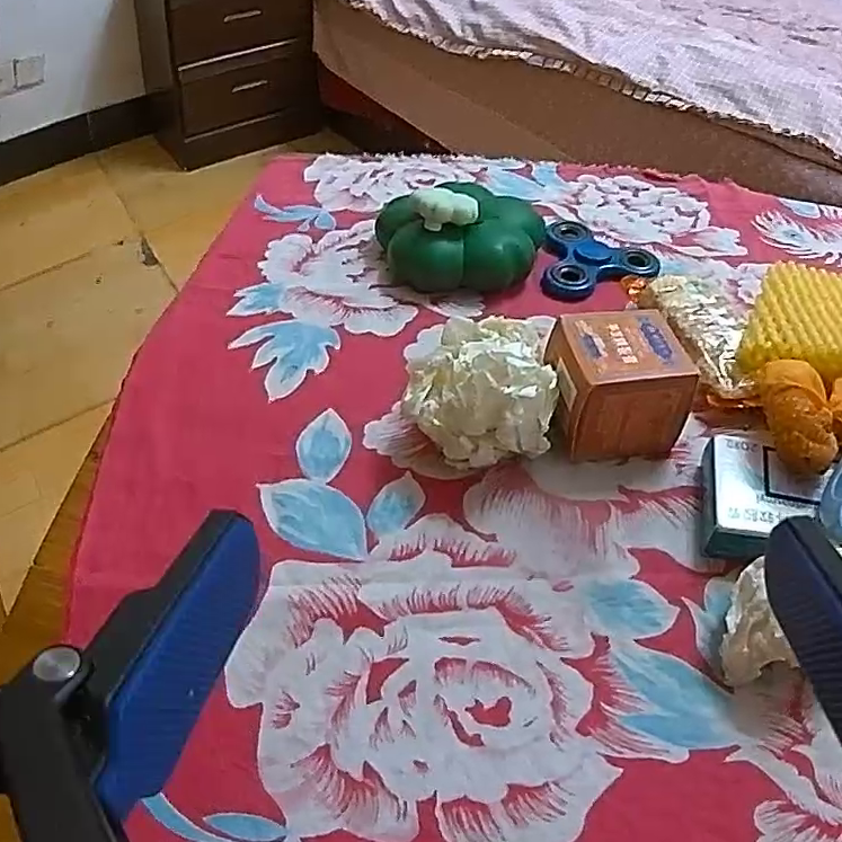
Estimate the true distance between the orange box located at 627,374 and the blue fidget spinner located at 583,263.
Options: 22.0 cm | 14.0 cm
14.0 cm

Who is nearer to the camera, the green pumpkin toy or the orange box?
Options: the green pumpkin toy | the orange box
the orange box

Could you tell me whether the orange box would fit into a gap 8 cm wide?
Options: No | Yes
Yes

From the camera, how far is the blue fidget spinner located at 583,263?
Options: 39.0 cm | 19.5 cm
39.0 cm

